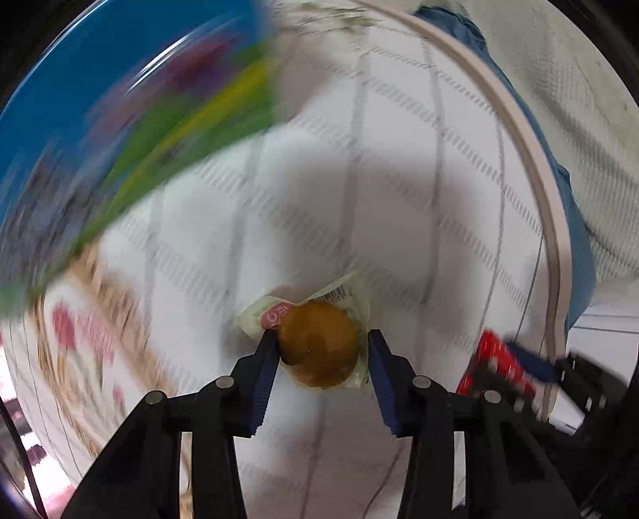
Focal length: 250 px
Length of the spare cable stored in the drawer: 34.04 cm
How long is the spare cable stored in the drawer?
34.04 cm

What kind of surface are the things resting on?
They are on a white quilted cloth with a floral design on one side.

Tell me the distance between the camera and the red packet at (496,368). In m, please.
0.114 m.

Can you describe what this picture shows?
A black gripper reaches toward a round brown item in a clear wrapper on a white quilted cloth, with a blurry blue and green object at the upper left and a red packet at the right.

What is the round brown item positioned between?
The two black gripper fingers

